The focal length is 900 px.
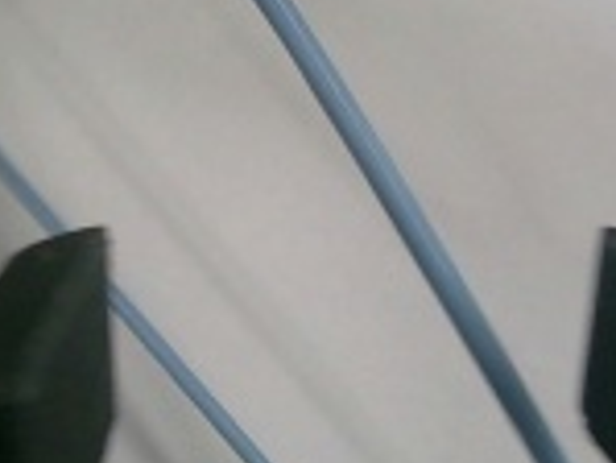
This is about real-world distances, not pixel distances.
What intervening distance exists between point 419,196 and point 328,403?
0.237ft

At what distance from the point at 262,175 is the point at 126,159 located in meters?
0.046

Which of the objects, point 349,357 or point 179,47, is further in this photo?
point 179,47

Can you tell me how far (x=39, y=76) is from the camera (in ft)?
1.031

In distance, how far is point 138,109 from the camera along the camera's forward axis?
0.305 meters

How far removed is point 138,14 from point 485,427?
0.190m

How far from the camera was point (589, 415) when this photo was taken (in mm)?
108

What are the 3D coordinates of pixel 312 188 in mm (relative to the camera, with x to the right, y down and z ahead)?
(1, -14, 285)

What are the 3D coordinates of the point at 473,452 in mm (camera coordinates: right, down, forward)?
(44, 59, 240)

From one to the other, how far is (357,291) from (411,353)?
2.5 centimetres

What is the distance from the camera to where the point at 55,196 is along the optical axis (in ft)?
0.947

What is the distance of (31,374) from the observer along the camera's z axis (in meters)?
0.072

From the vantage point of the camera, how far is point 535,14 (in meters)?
0.315

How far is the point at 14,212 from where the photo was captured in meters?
0.287

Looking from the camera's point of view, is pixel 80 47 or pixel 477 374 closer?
pixel 477 374

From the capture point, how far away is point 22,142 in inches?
11.82

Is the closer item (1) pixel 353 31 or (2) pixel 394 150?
(2) pixel 394 150
